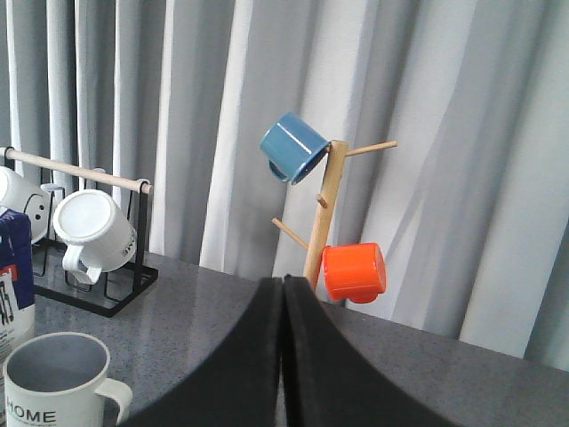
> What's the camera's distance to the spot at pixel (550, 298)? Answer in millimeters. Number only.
653
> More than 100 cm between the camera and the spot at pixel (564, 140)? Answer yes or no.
No.
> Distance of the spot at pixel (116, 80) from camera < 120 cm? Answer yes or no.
Yes.
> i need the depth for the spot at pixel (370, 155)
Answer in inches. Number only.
27.2
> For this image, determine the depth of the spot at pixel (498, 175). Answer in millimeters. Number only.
644
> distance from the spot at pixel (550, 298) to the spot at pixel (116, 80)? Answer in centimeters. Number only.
75.0
